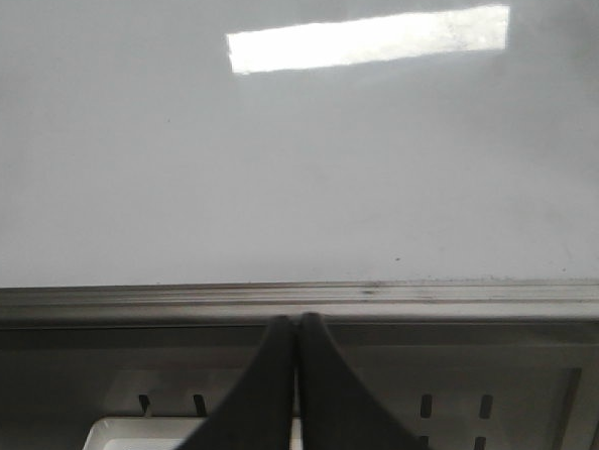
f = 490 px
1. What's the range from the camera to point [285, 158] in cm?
Estimated at 26.8 cm.
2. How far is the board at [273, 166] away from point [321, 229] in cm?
Straight line: 4.3 cm.
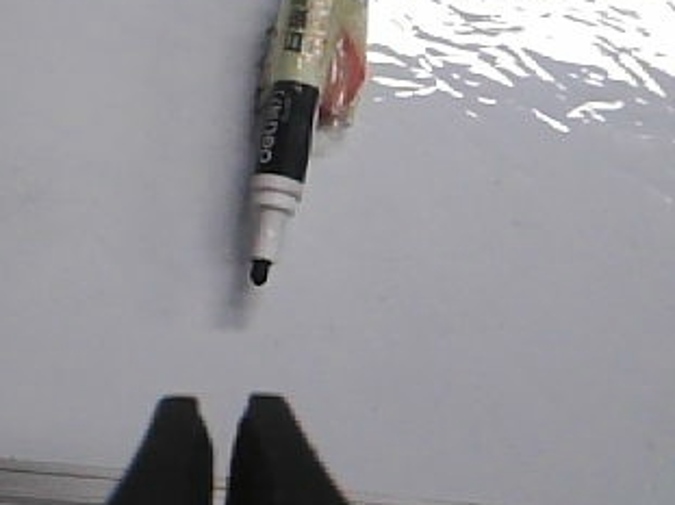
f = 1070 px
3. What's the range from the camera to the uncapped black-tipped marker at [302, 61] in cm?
Estimated at 29.7 cm.
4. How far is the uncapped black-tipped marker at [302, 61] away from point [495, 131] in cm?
Straight line: 6.8 cm.
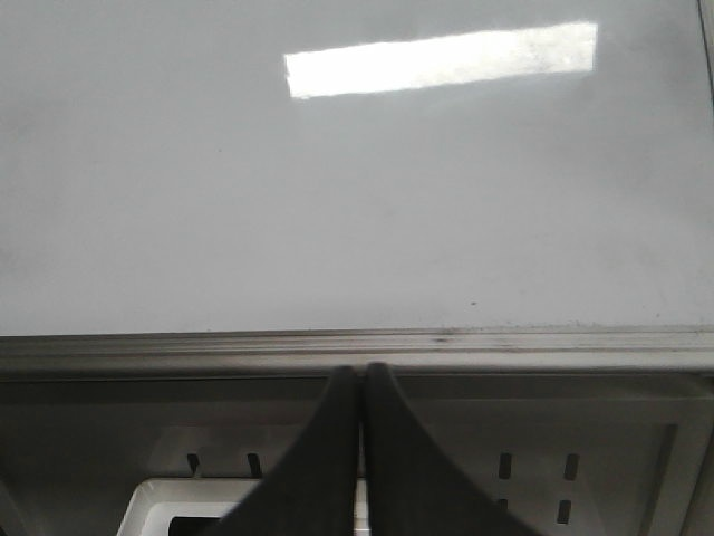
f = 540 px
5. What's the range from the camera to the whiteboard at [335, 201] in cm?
Estimated at 26.8 cm.
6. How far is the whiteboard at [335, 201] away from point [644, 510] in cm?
Straight line: 28.2 cm.
